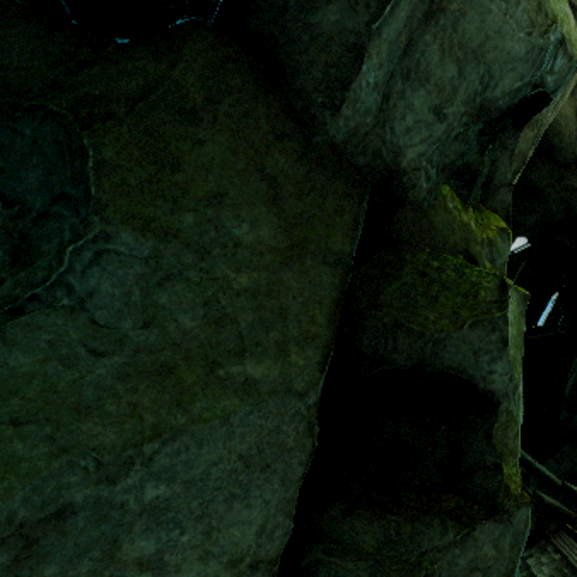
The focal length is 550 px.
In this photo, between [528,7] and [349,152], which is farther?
[528,7]

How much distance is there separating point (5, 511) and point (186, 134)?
2.51 meters

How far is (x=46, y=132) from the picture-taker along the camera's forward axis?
3784 mm

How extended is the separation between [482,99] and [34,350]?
466 centimetres

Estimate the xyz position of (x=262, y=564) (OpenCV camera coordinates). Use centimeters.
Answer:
(-18, 198, 387)

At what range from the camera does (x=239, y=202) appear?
4023 millimetres

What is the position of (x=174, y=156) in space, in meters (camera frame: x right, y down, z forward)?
(-0.71, -0.85, 3.86)

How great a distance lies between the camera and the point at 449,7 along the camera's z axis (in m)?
4.98

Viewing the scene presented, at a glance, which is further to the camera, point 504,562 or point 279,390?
point 504,562

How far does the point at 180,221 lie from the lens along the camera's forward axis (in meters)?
3.79

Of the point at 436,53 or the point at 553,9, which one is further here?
the point at 553,9

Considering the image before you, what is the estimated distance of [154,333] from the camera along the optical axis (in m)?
3.64

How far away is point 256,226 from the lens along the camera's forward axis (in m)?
4.05

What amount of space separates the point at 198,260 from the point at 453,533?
121 inches

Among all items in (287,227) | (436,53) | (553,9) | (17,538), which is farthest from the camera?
(553,9)

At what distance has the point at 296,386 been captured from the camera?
3.98 meters

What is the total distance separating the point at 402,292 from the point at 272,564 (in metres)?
2.50

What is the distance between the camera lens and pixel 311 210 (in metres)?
4.30

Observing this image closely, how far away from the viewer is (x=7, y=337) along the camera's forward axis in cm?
341

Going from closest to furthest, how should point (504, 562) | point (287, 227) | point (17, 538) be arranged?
point (17, 538)
point (287, 227)
point (504, 562)

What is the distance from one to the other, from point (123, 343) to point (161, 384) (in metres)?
0.34

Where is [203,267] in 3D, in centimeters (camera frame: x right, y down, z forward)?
(-53, -13, 383)

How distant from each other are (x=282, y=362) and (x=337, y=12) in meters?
2.75
